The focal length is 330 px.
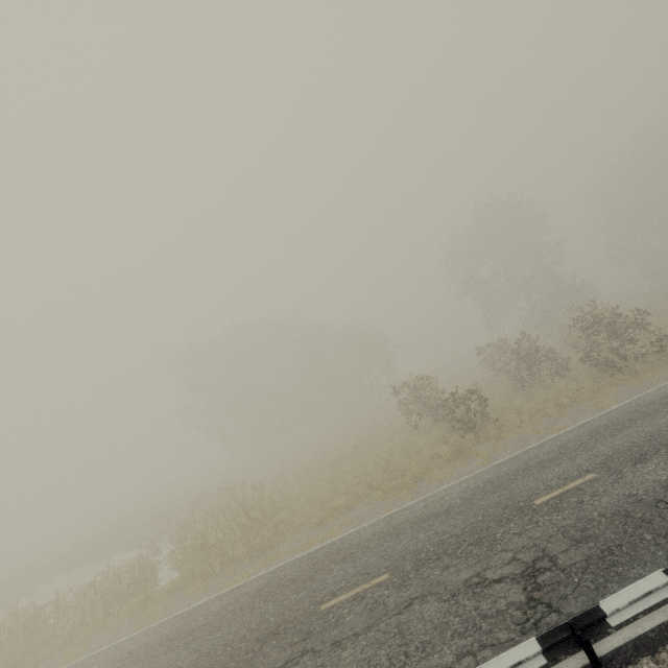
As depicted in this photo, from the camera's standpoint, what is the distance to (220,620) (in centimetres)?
925

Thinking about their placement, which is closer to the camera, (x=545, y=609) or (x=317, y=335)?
(x=545, y=609)

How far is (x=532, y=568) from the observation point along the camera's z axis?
6.47 meters

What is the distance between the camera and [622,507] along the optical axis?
23.1 feet

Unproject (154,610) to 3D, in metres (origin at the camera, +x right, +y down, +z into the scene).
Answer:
(-6.52, 10.05, 12.16)

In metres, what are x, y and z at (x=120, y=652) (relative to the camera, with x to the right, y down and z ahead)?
(-6.31, 9.43, 9.88)

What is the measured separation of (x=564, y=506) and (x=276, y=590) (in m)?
8.01

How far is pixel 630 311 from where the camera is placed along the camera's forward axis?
1655 centimetres

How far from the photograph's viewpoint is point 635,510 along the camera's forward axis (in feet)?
22.4

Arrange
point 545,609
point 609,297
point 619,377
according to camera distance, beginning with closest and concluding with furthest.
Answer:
point 545,609, point 619,377, point 609,297

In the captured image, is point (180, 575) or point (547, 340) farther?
point (547, 340)

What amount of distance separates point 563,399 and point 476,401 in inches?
143

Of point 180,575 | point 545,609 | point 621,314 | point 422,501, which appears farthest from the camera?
point 621,314

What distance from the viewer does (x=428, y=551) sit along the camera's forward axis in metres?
8.32

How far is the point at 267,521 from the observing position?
15.2 m

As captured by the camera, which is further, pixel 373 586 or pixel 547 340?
pixel 547 340

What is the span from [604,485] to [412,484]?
6.82 m

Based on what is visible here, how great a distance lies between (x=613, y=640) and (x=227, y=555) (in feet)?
45.5

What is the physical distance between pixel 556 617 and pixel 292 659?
5.03 metres
